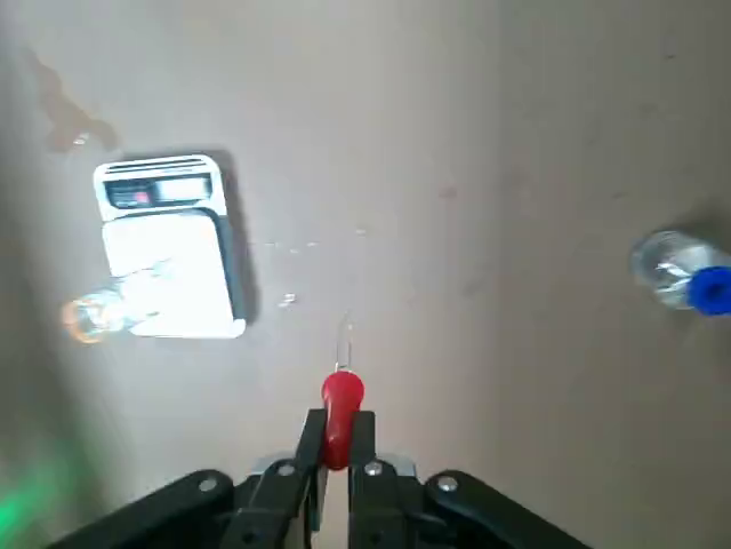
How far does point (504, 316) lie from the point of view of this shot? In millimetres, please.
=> Depth: 460 mm.
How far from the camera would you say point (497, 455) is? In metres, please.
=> Roughly 0.509 m.
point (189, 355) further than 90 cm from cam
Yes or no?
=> No.
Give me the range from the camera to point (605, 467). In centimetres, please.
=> Looks like 48.7 cm.
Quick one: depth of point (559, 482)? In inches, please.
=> That's 19.8 in.
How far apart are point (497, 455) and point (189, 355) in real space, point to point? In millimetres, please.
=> approx 392 mm
